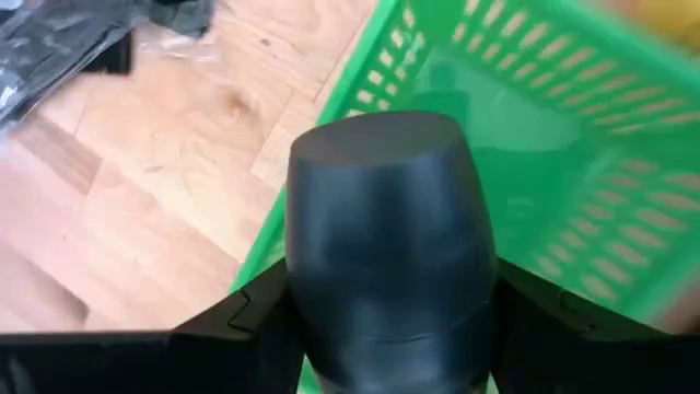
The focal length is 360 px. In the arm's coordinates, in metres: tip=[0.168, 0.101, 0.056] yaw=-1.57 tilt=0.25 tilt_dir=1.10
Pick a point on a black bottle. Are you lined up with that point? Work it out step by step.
Black bottle: pixel (388, 220)
Spot straight below the gripper: (386, 260)
Offset right in the image: about 0.005 m
Offset up in the image: about 0.025 m
Image right, in the arm's axes = (cos(yaw), sin(yaw)) = (cos(-1.57), sin(-1.57)) = (0.001, -1.000)
Image up, in the arm's axes = (-sin(yaw), cos(yaw)) = (1.000, 0.001)
Move = offset right * image right + offset up * image up = 0.005 * (0.001, -1.000) + 0.025 * (1.000, 0.001) = (0.025, -0.005) m
Target = tip + move = (0.168, 0.101) + (0.025, -0.005) = (0.193, 0.096) m
Length of the move = sqrt(0.025^2 + (-0.005)^2) = 0.025 m
Lined up (within 0.02 m)? 0.025 >= 0.02, so no
